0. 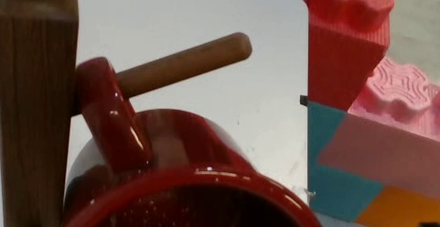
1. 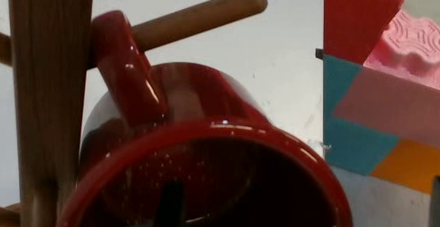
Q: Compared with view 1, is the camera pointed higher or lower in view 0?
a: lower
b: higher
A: b: higher
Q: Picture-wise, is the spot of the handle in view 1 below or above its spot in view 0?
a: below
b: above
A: b: above
